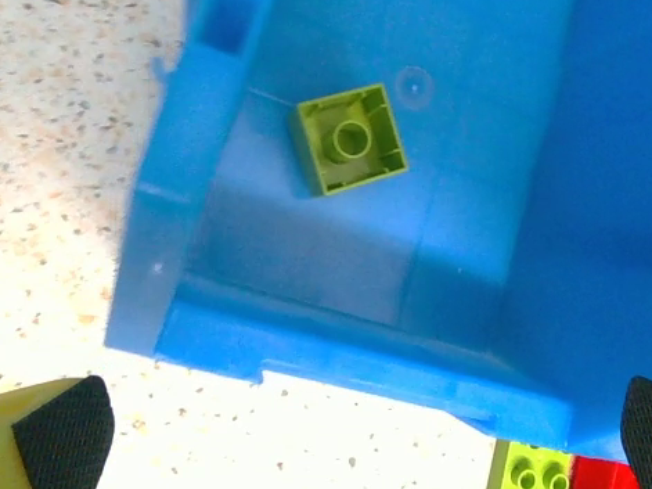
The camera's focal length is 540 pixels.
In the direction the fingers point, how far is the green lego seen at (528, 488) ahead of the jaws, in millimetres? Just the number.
76
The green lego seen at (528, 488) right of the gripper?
Yes
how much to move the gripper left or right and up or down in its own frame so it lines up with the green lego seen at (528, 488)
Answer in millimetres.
65 right, then 125 down
